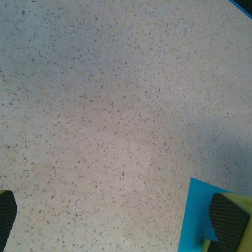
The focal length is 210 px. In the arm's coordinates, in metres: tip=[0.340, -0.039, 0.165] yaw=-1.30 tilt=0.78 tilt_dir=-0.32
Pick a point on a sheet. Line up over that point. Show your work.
Sheet: at (196, 215)
Where the gripper would land: (46, 174)
Gap right in the image ≈ 0.237 m
Gap up in the image ≈ -0.073 m
Image right, in the arm's axes = (cos(yaw), sin(yaw)) = (cos(-1.30), sin(-1.30)) = (0.267, -0.964)
Image up, in the arm's axes = (-sin(yaw), cos(yaw)) = (0.964, 0.267)
Move = gap right · image right + gap up · image up = 0.237 · (0.267, -0.964) + (-0.073) · (0.964, 0.267) = (-0.007, -0.248) m
Goal = tip + move = (0.340, -0.039) + (-0.007, -0.248) = (0.333, -0.287) m
Length of the move = √((-0.007)² + (-0.248)²) = 0.248 m
Lined up before the move (within 0.02 m)? 0.248 ≥ 0.02, so no
